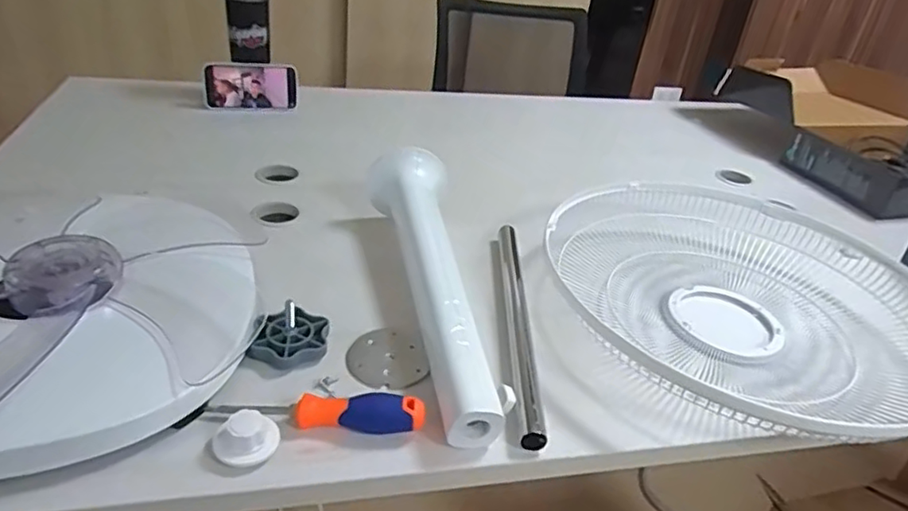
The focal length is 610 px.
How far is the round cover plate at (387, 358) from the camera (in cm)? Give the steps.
Endpoints: (345, 358), (426, 358)
True size ~ 8.2 cm
Apparent size = 426 - 345 = 81 px
Distance from the camera = focal length * true size / apparent size = 610 * 8.2 / 81 = 61.8 cm
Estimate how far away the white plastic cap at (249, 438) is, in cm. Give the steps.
Endpoints: (210, 439), (280, 439)
True size ~ 5.7 cm
Apparent size = 280 - 210 = 70 px
Distance from the camera = focal length * true size / apparent size = 610 * 5.7 / 70 = 49.7 cm
